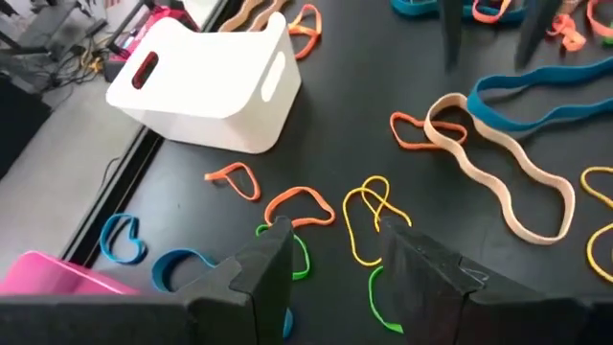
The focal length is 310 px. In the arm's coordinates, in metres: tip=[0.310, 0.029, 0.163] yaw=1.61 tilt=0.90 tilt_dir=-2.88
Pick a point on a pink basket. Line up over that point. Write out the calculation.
Pink basket: at (41, 276)
Going straight down, the gripper lands at: (379, 299)
Gap right in the picture: about -0.322 m
Gap up in the picture: about 0.028 m
Picture right, in the arm's axes = (cos(yaw), sin(yaw)) = (cos(1.61), sin(1.61)) = (-0.039, 0.999)
Picture up, in the arm's axes = (-sin(yaw), cos(yaw)) = (-0.999, -0.039)
Move = gap right * picture right + gap up * picture up = -0.322 * (-0.039, 0.999) + 0.028 * (-0.999, -0.039) = (-0.015, -0.323) m
Goal = tip + move = (0.310, 0.029) + (-0.015, -0.323) = (0.295, -0.294) m
Distance to move = sqrt((-0.015)^2 + (-0.323)^2) = 0.323 m
Already lined up (within 0.02 m)? 0.323 >= 0.02, so no
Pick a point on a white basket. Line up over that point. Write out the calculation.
White basket: at (215, 95)
Going straight down, the gripper lands at: (379, 299)
Gap right in the picture: about -0.182 m
Gap up in the picture: about 0.258 m
Picture right, in the arm's axes = (cos(yaw), sin(yaw)) = (cos(1.61), sin(1.61)) = (-0.039, 0.999)
Picture up, in the arm's axes = (-sin(yaw), cos(yaw)) = (-0.999, -0.039)
Move = gap right * picture right + gap up * picture up = -0.182 * (-0.039, 0.999) + 0.258 * (-0.999, -0.039) = (-0.251, -0.192) m
Goal = tip + move = (0.310, 0.029) + (-0.251, -0.192) = (0.059, -0.163) m
Distance to move = sqrt((-0.251)^2 + (-0.192)^2) = 0.316 m
Already lined up (within 0.02 m)? 0.316 >= 0.02, so no
